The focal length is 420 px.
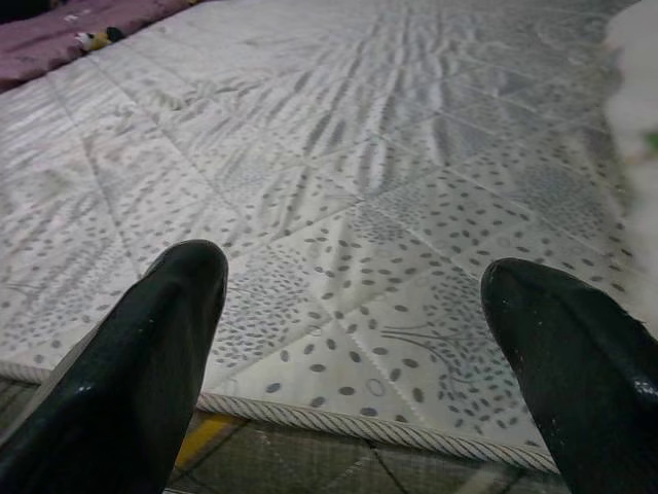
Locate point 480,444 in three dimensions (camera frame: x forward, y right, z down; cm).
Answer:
(20.5, 7.6, 9.9)

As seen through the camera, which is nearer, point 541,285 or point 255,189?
point 541,285

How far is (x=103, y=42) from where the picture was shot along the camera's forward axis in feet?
3.29

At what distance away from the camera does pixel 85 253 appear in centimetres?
36.2

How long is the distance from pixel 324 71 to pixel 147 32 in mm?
674

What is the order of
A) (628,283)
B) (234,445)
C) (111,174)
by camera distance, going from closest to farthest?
(234,445), (628,283), (111,174)

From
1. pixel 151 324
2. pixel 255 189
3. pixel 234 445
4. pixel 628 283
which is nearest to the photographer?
pixel 151 324

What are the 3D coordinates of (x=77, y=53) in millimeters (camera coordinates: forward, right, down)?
(940, -568, -437)

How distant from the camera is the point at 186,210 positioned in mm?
397

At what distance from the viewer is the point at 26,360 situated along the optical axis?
0.28m

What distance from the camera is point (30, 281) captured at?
34.2 cm

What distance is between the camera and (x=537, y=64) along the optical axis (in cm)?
62.8

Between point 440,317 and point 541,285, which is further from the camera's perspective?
point 440,317

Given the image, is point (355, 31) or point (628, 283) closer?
point (628, 283)

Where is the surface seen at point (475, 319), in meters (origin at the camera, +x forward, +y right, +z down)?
(0.263, 0.094, 0.047)

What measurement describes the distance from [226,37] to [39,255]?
2.430ft

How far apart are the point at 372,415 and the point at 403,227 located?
0.16 meters

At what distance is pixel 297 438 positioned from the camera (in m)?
0.23

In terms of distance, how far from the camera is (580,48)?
0.67m

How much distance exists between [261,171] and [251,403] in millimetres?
267

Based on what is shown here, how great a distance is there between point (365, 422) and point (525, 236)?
19.9 centimetres

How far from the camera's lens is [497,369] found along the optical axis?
235 millimetres

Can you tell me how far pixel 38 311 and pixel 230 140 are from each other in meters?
0.28
